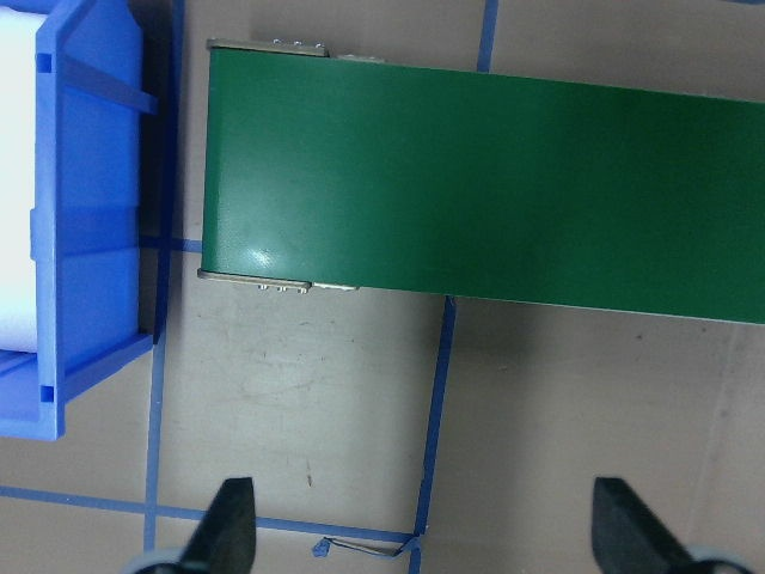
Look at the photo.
Operator: Tell me the sideways offset of the long green conveyor belt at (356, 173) relative to the end effector.
Robot: My estimate is 34 mm to the left.
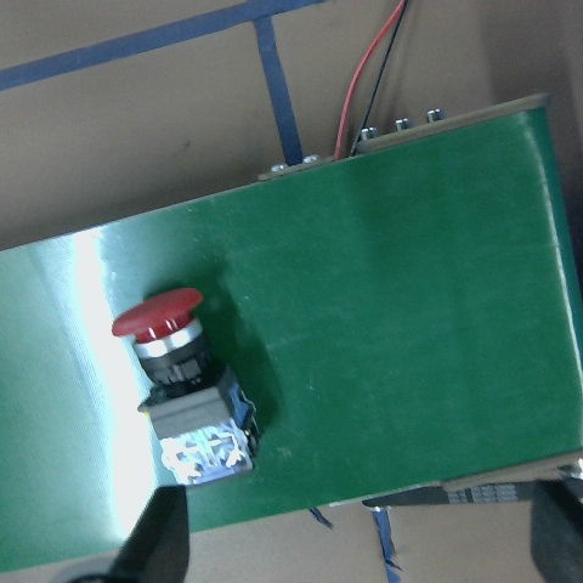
Operator: Tell me the sideways offset of the red-capped button relative to the end effector.
Robot: My estimate is 74 mm to the left.
